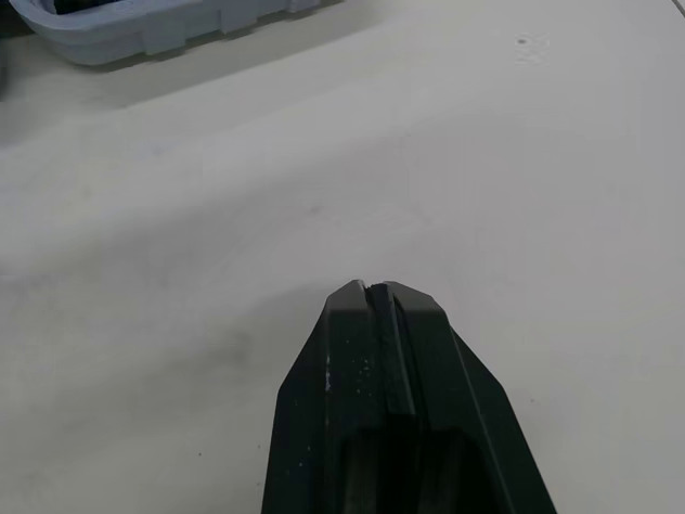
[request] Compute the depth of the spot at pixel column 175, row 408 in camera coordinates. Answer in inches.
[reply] ~4.2 inches
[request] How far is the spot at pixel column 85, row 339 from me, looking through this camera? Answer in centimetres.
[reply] ~10.8 centimetres
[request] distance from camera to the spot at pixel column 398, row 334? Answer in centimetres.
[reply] ~6.9 centimetres
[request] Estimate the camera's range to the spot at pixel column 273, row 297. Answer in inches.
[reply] ~4.7 inches
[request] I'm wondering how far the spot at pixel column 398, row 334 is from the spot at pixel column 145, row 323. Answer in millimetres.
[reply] ~75 millimetres
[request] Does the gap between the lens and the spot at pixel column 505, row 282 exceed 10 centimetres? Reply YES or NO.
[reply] YES
